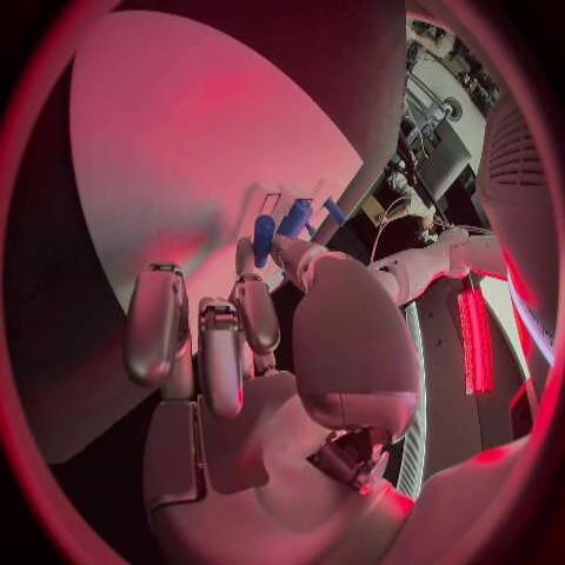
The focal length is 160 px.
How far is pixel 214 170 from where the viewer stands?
0.08m

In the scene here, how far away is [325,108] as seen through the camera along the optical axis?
101mm

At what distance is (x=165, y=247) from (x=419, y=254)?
20.77 inches

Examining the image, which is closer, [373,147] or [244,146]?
[244,146]

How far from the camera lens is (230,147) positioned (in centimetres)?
7.8

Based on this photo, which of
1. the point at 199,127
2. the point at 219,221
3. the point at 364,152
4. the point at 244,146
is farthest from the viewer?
the point at 364,152

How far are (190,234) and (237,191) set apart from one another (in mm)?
42

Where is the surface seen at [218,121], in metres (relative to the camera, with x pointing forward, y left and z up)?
(0.061, 0.031, 0.065)

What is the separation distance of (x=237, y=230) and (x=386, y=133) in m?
0.37

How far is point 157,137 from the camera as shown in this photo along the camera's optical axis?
4.5 centimetres

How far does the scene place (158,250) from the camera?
0.280ft

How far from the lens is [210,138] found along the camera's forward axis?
0.213 ft

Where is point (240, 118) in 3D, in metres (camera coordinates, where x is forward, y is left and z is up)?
(0.068, 0.021, 0.072)

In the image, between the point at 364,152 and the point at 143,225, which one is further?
the point at 364,152

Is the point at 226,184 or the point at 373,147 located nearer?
the point at 226,184

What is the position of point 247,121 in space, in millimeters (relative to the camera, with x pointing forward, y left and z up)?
(73, 18, 73)

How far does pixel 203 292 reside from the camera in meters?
0.17

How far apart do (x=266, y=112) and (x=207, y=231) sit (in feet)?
0.26

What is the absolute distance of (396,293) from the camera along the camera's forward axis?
333mm

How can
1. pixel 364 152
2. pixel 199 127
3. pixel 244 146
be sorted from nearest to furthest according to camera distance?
pixel 199 127, pixel 244 146, pixel 364 152

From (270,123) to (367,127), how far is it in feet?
0.64

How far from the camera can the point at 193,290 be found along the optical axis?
0.489 ft

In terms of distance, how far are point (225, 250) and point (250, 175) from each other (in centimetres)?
6.4
